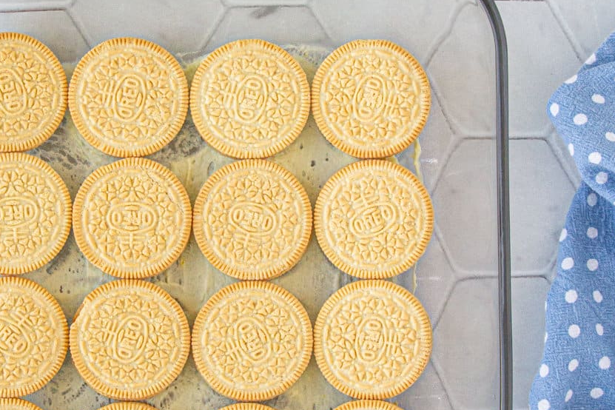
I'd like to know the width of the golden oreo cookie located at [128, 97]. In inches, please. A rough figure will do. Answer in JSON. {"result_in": 2}
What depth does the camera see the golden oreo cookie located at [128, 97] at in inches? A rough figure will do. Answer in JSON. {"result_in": 23}
